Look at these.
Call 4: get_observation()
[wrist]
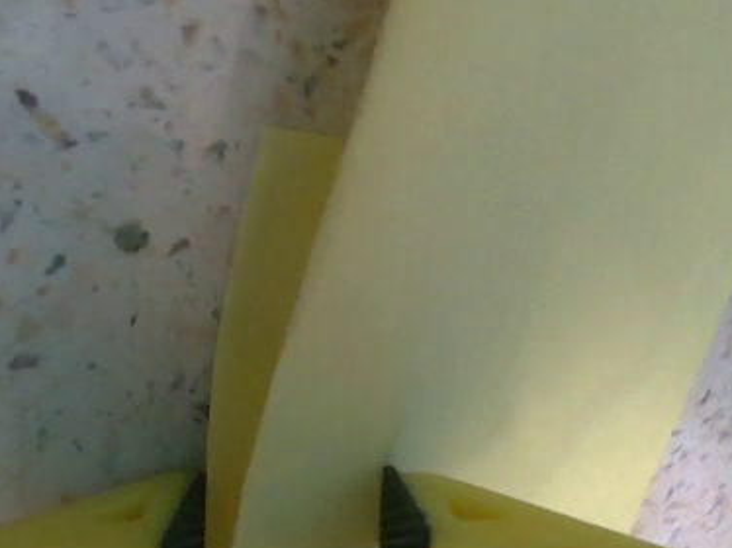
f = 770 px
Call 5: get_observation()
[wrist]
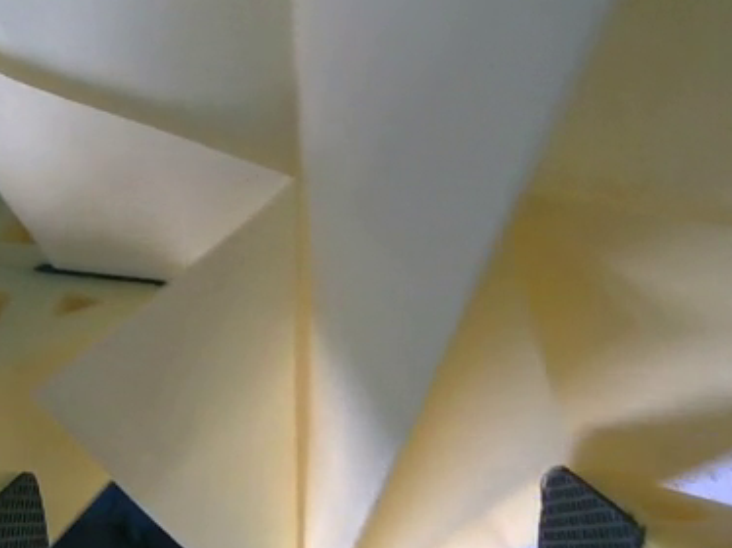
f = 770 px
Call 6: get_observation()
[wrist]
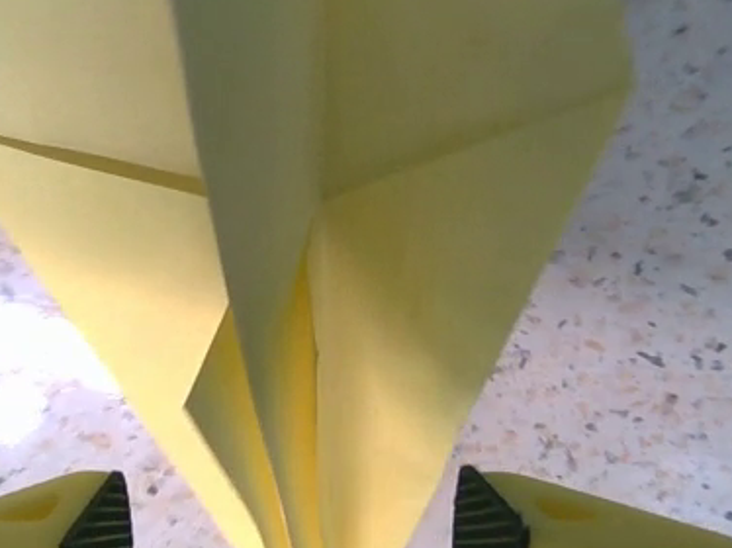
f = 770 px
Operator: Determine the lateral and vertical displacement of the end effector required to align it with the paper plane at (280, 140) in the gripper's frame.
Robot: left: 0.2 cm, up: 3.6 cm
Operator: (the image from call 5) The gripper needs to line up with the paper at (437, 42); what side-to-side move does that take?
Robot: right: 1.2 cm
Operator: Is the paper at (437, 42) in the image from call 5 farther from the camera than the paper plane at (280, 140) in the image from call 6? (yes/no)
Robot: no
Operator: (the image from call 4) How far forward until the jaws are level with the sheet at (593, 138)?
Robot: 2.7 cm
